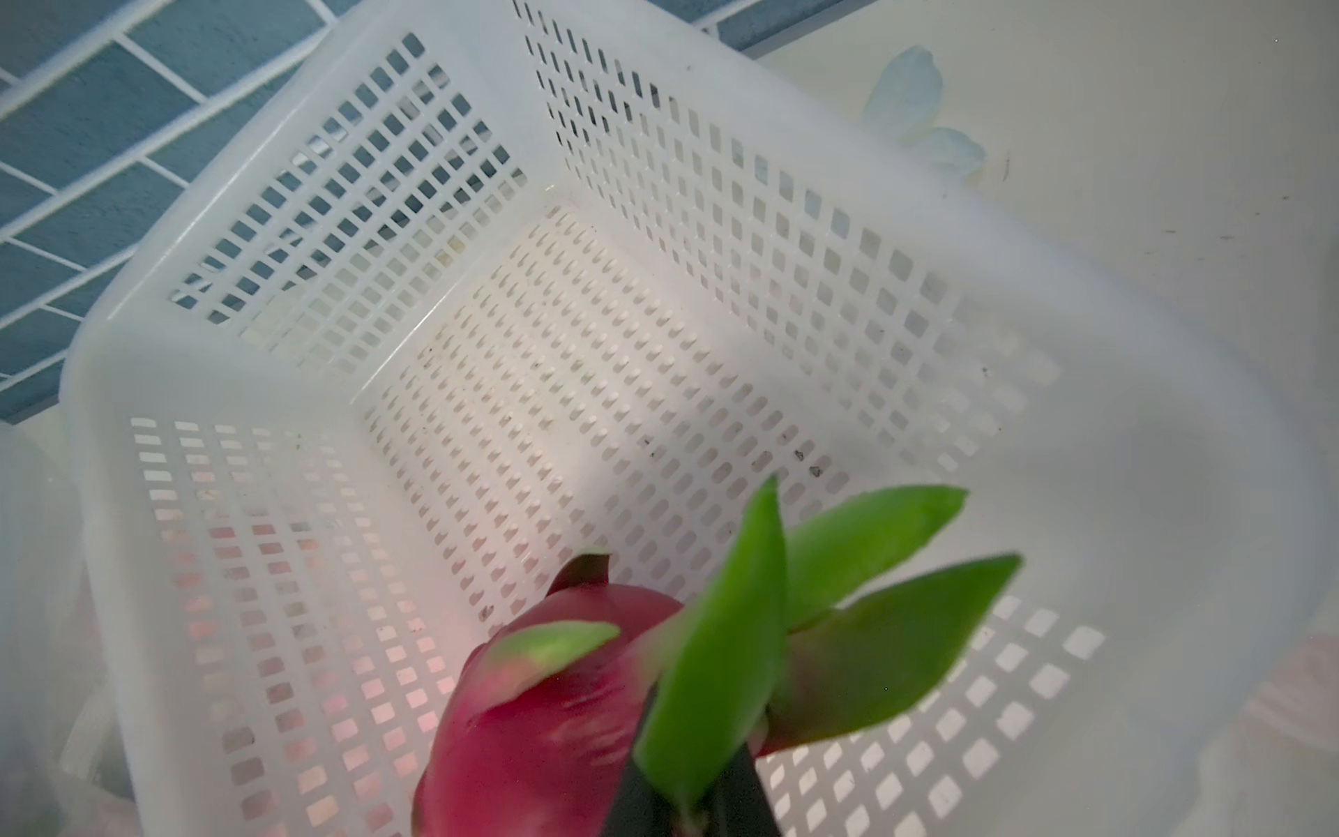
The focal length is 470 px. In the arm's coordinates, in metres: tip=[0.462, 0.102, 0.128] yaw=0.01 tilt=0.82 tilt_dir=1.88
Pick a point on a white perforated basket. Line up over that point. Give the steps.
White perforated basket: pixel (541, 286)
Where the gripper would land: (757, 648)
Offset right in the picture: about -0.116 m
Offset up in the picture: about 0.178 m
Picture right, in the arm's axes = (cos(yaw), sin(yaw)) = (cos(0.01), sin(0.01)) = (1.000, 0.010)
Picture up, in the arm's axes = (-sin(yaw), cos(yaw)) = (-0.010, 1.000)
Move = offset right * picture right + offset up * picture up = -0.116 * (1.000, 0.010) + 0.178 * (-0.010, 1.000) = (-0.118, 0.177) m
Target = tip + move = (0.462, 0.102) + (-0.118, 0.177) = (0.344, 0.279) m
Length of the move = sqrt((-0.118)^2 + 0.177^2) = 0.213 m
Lined up already (within 0.02 m)? 0.213 >= 0.02, so no
